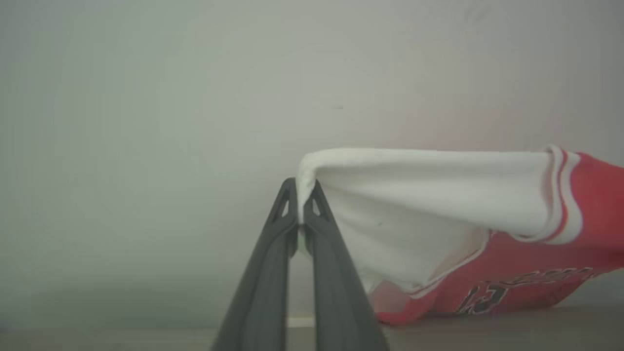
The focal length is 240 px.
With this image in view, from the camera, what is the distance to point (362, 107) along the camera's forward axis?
0.765 feet

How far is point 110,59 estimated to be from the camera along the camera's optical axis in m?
0.209

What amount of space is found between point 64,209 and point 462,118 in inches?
18.77

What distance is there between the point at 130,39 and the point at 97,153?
0.130 m

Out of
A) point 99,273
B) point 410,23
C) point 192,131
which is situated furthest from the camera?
point 99,273

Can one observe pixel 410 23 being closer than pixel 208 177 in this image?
Yes

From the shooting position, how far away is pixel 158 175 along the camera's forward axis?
26.4 centimetres

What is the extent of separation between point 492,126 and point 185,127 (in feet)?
1.028

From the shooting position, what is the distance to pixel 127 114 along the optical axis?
0.232 m

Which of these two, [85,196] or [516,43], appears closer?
[516,43]

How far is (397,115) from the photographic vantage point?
0.237 metres

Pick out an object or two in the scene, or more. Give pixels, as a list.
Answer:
- garment (511,263)

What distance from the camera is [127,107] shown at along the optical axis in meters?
0.229

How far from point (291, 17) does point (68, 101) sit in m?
0.231

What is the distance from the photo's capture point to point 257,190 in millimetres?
273

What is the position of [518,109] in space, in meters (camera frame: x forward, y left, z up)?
(0.236, -0.211, 0.059)

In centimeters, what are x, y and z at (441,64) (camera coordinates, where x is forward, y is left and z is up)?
(21.7, -12.0, 9.5)

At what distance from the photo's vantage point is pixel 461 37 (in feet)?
0.681
